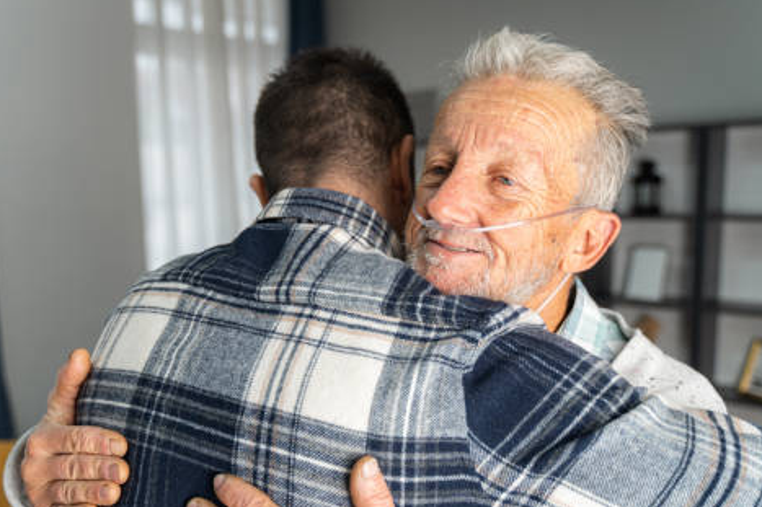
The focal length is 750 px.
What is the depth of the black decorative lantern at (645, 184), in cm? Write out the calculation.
Edge pixels: (648, 158), (647, 216)
Real size ≈ 35.0 cm
Size in pixels = √((648 − 647)² + (216 − 158)²) = 58 px
Depth = focal length × real size / size in pixels = 750 × 35.0 / 58 = 452.6 cm
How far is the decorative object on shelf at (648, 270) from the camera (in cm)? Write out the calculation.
Edge pixels: (645, 244), (645, 302)
Real size ≈ 34.9 cm
Size in pixels = 302 − 244 = 58 px
Depth = focal length × real size / size in pixels = 750 × 34.9 / 58 = 451.3 cm
